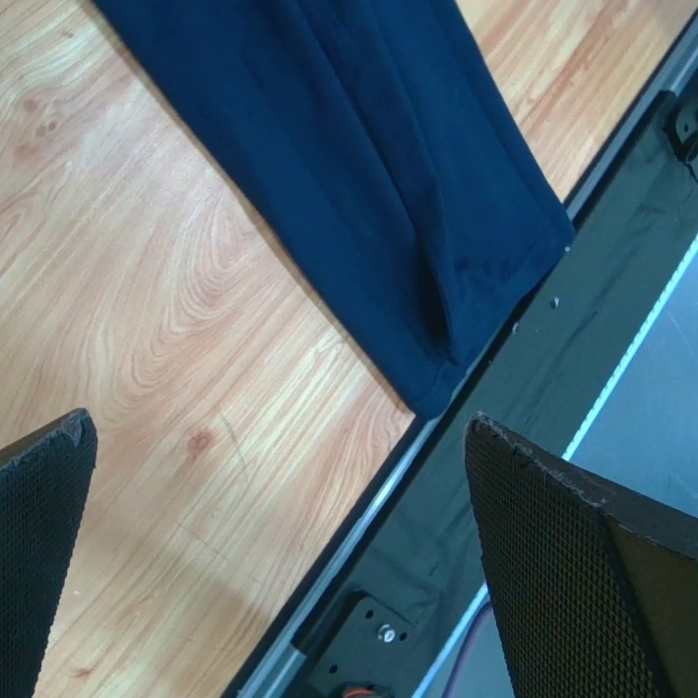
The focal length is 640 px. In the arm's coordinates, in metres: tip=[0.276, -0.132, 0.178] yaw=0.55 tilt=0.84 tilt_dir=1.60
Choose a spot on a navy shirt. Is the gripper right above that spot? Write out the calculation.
Navy shirt: pixel (353, 152)
Spot straight below the gripper: (100, 333)
Error right in the image ~ 0.137 m
Error up in the image ~ 0.091 m
Image right, in the arm's axes = (cos(yaw), sin(yaw)) = (cos(0.55), sin(0.55)) = (0.853, 0.523)
Image up, in the arm's axes = (-sin(yaw), cos(yaw)) = (-0.523, 0.853)
Move = error right * image right + error up * image up = 0.137 * (0.853, 0.523) + 0.091 * (-0.523, 0.853) = (0.069, 0.149) m
Goal = tip + move = (0.276, -0.132) + (0.069, 0.149) = (0.345, 0.017) m
Length of the move = sqrt(0.069**2 + 0.149**2) = 0.164 m
Lined up (within 0.02 m)? 0.164 >= 0.02, so no
